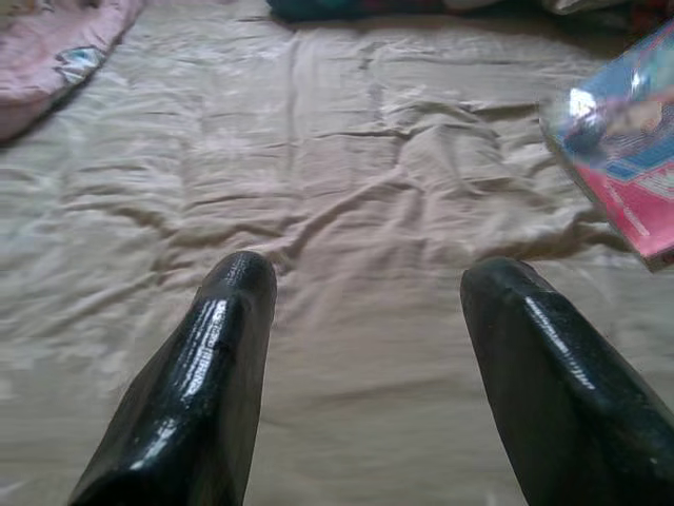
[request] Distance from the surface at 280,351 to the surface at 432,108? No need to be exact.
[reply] 48 cm.
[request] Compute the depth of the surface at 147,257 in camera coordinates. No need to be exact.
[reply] 42 cm.
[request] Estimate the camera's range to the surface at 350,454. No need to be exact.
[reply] 28 cm.
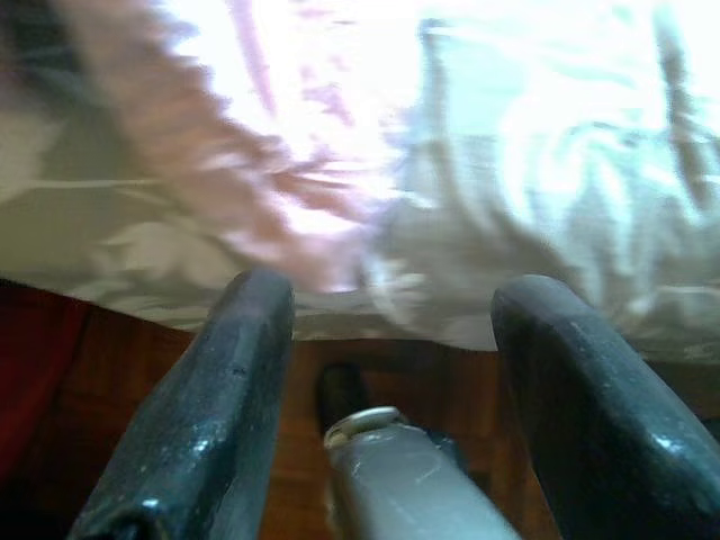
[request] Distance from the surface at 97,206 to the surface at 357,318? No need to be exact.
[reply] 17 cm.
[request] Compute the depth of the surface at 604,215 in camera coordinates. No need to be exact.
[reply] 25 cm.
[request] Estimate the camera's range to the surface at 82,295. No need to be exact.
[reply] 31 cm.
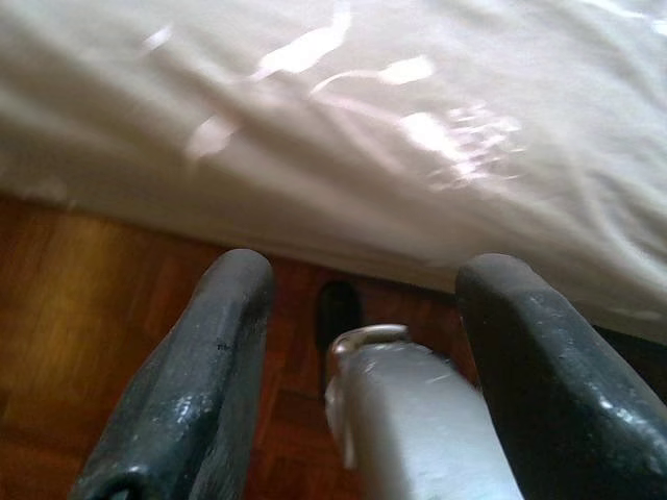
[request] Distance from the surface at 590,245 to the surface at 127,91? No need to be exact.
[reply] 30 cm.
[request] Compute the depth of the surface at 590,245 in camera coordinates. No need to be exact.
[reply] 26 cm.
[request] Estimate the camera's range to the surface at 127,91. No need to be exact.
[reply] 25 cm.
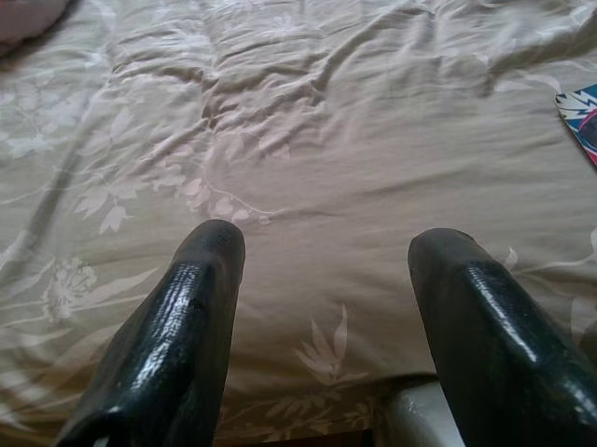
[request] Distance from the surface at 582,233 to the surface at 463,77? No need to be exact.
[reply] 20 cm.
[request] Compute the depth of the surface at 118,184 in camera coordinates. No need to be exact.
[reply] 39 cm.
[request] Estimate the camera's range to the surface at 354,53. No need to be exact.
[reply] 44 cm.
